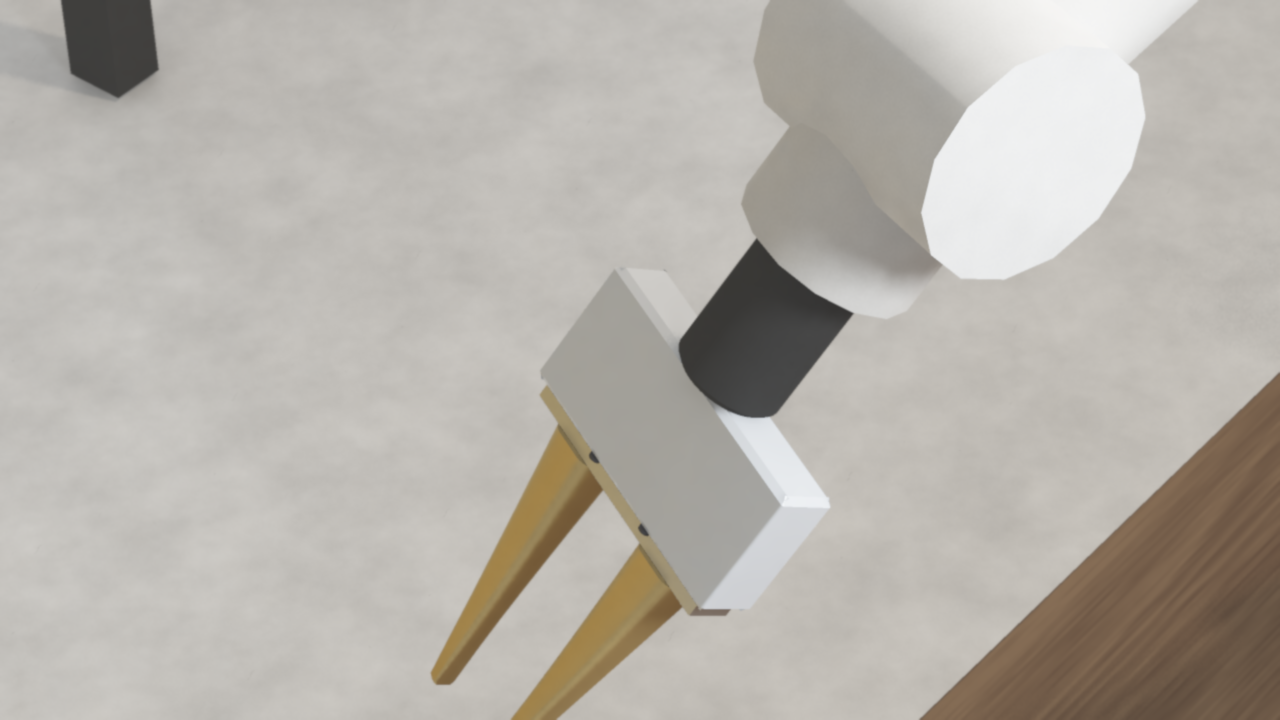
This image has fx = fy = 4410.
| farther one between the point at column 920, row 274 and the point at column 801, row 405 | the point at column 801, row 405 |
| the point at column 986, row 502 compared to the point at column 747, row 385, nearer | the point at column 747, row 385 |
| spatial distance the point at column 801, row 405 to the point at column 145, row 137 | 1.8 feet |
| further back: the point at column 798, row 265 or the point at column 145, row 137 | the point at column 145, row 137 |
| depth at the point at column 283, row 604 | 9.1 feet |
